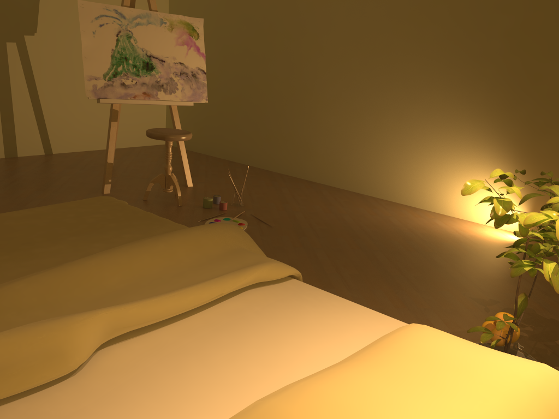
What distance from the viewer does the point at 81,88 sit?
5197mm

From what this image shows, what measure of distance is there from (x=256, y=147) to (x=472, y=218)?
2403mm

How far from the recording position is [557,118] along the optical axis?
3.58 m

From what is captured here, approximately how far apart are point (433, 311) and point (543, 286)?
3.02 feet

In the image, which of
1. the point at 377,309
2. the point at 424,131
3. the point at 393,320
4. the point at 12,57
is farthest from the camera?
the point at 12,57

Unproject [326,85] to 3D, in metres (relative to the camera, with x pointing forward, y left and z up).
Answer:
(4.71, -0.45, 1.20)

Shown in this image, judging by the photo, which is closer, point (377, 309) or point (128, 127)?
point (377, 309)

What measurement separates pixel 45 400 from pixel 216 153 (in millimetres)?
4873

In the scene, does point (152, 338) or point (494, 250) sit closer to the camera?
point (152, 338)

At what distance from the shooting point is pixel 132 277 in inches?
59.1

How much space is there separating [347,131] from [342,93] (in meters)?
0.36

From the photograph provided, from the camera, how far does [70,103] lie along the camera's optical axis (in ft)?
16.9

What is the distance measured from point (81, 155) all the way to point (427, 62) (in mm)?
3591

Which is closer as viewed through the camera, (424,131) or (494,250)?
(494,250)

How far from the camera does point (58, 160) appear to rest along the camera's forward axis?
16.0ft

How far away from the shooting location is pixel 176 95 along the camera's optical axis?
4109mm

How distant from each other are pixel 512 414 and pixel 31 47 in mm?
5134

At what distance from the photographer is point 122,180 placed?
170 inches

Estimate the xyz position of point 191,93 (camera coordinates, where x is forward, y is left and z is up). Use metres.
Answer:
(4.20, 0.76, 1.01)

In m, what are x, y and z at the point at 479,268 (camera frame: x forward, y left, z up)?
(3.06, -1.27, -0.37)

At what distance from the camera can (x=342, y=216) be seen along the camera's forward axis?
12.8 ft

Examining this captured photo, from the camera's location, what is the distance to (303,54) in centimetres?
480

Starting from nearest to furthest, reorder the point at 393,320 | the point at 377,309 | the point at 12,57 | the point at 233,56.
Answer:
the point at 393,320 < the point at 377,309 < the point at 12,57 < the point at 233,56
